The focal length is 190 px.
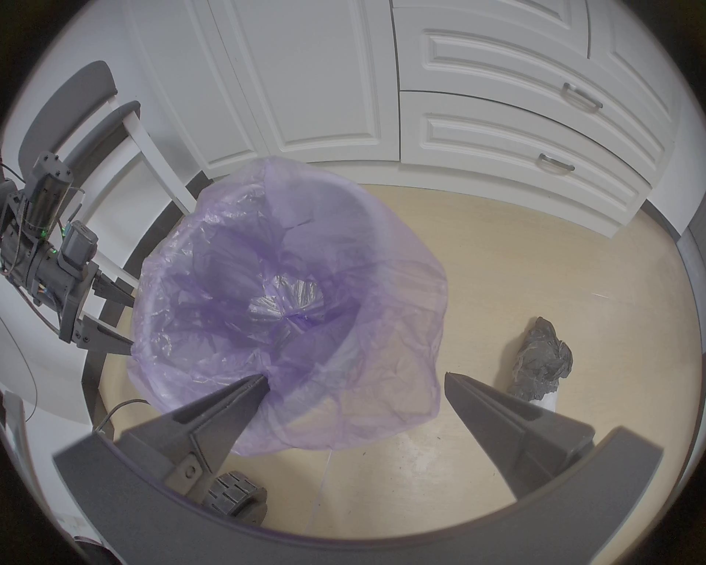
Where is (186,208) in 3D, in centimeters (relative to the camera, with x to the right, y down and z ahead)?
(-33.2, -14.9, 29.1)

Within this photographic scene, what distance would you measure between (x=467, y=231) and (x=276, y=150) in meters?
0.592

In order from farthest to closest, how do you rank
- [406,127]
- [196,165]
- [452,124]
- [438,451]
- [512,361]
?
[196,165]
[406,127]
[452,124]
[512,361]
[438,451]

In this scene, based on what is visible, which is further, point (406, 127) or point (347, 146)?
point (347, 146)

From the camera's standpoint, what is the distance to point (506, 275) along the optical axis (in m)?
0.335

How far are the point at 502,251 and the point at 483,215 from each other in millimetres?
121

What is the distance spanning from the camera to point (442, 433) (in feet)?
0.742

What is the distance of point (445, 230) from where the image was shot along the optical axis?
41.7 centimetres

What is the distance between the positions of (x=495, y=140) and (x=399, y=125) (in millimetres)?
227

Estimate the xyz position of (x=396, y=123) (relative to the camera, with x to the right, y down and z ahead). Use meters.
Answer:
(0.101, -0.370, 0.358)

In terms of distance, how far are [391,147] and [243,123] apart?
0.447 m

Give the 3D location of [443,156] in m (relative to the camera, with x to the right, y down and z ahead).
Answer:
(0.223, -0.312, 0.390)

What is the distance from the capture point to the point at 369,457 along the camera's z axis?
8.88 inches

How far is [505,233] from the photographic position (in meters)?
0.388

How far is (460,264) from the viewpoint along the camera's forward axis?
36.5 cm

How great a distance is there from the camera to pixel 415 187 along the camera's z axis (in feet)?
1.671

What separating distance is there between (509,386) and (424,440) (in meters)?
0.159

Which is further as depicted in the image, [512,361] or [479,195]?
[479,195]

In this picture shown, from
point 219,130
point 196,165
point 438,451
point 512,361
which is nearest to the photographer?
point 438,451

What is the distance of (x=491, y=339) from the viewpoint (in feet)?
0.926

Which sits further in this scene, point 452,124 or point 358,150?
point 358,150

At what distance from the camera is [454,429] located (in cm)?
22.5

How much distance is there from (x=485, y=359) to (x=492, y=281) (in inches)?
6.25
